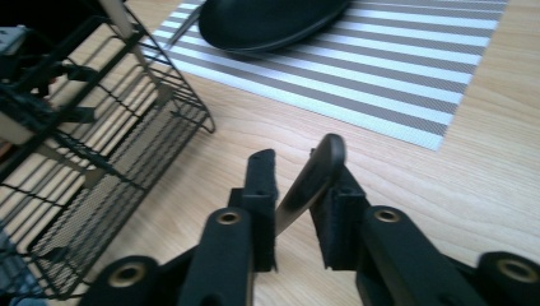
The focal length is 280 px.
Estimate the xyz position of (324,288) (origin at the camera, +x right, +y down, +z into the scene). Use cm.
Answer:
(3.8, 9.4, 19.0)

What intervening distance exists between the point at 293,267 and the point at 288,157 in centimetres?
9.3

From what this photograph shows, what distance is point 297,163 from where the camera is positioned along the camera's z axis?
0.805 feet

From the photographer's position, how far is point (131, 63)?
1.407ft

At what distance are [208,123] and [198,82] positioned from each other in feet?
0.238

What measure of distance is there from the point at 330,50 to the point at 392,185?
0.167 metres

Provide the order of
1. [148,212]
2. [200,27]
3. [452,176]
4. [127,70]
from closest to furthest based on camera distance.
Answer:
[452,176]
[148,212]
[200,27]
[127,70]

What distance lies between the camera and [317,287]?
0.192m

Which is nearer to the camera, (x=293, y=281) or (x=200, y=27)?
(x=293, y=281)

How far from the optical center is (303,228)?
215 millimetres

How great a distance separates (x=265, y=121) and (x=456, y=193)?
172 millimetres

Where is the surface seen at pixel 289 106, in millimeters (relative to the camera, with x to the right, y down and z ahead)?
(20, -47, 281)

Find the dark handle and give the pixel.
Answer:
[310,182]

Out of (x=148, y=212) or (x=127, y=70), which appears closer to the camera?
(x=148, y=212)

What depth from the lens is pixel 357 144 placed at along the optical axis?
0.774 feet

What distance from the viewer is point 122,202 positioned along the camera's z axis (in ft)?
0.938

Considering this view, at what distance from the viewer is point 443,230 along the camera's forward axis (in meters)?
0.185

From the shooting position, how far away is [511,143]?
19.7cm
